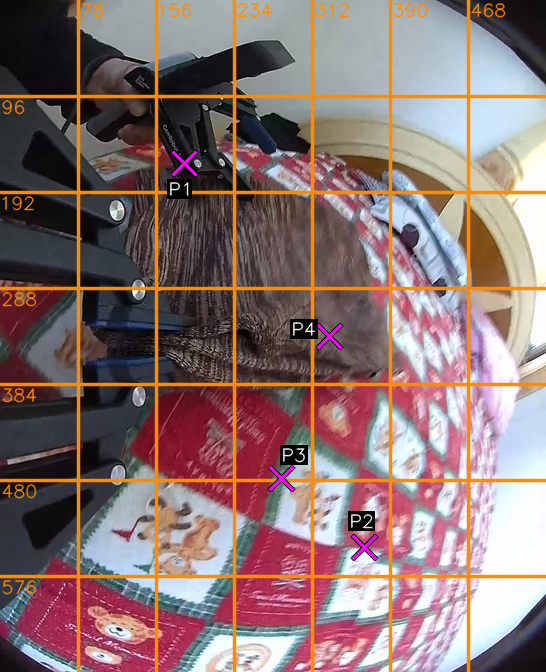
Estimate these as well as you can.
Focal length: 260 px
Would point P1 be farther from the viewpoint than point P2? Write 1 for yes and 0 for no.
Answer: 0
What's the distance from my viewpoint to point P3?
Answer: 16.0 centimeters
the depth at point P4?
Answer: 17.6 centimeters
